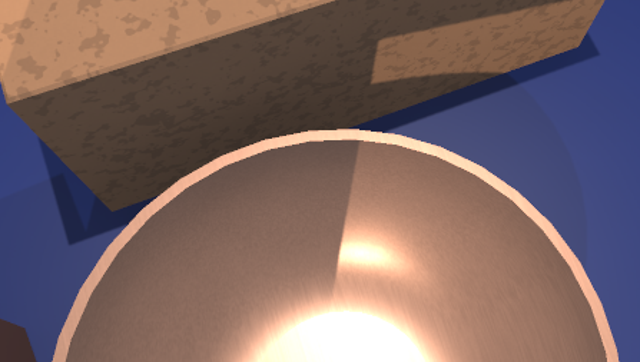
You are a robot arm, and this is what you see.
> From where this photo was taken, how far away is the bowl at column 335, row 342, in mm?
233 mm
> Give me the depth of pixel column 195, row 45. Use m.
0.180 m
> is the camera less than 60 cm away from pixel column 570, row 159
yes
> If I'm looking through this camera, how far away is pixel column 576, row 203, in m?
0.249 m
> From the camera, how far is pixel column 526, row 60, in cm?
26.2 cm
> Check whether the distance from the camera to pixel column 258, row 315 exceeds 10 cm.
yes
